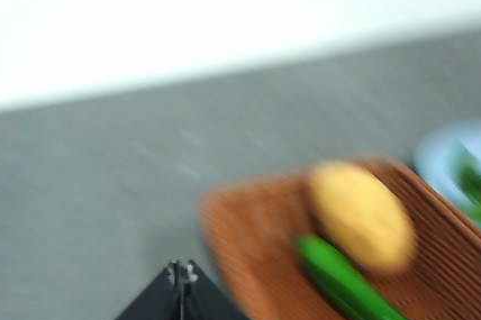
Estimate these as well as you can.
Operator: how wide would u say the round tan potato is
[centimeters] Number only.
Robot: 6.0
Operator: Quick question, how long is the round tan potato? [centimeters] Number only.
Robot: 11.2
Operator: How far does the camera sit from the round tan potato? [centimeters] Number only.
Robot: 39.9
